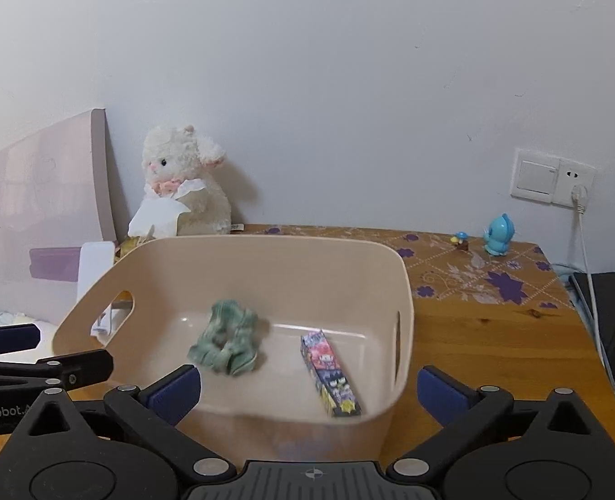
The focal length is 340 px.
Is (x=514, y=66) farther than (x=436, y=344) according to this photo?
Yes

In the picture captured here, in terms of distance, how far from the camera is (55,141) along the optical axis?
23.12 inches

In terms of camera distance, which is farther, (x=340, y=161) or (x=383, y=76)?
(x=340, y=161)

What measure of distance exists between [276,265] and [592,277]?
60.7 cm

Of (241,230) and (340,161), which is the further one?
(241,230)

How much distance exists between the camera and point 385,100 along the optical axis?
0.496 metres

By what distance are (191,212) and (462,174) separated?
44.0 centimetres

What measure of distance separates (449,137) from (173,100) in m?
0.491

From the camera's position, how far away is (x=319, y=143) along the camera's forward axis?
0.558m

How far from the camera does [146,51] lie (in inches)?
20.15

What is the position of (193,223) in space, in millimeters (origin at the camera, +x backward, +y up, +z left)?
(-497, 42, 173)

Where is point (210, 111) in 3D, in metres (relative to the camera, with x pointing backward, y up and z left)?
(-0.560, 0.253, 0.174)

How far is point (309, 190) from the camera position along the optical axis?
1.985 ft

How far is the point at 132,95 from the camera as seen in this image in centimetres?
56.1

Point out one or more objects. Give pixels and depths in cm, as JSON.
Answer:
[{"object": "multicolour cartoon-print box", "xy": [329, 380], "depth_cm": 29.8}]

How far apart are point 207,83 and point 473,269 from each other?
54.4cm

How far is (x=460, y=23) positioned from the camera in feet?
1.315

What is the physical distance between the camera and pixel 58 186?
24.19 inches
